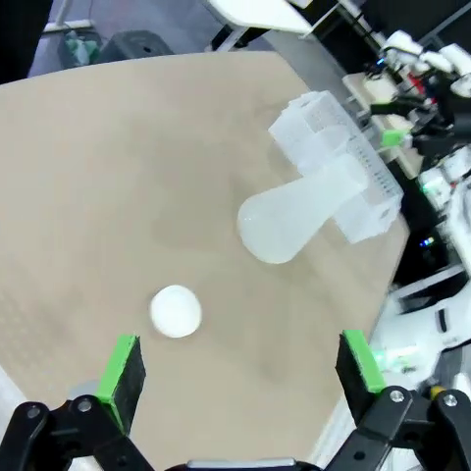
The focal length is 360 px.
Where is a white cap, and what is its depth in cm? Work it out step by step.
Pixel: (176, 308)
Endpoints: (176, 286), (176, 338)
Apparent span = 338 - 286 = 52 px
True span ≈ 5.4 cm
Distance = focal length * true span / apparent span = 360 * 5.4 / 52 = 37.4 cm
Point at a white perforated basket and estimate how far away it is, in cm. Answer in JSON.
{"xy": [304, 136], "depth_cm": 59.5}
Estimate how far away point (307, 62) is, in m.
3.425
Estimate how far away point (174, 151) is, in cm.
45.8
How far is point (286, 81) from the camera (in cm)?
79.9
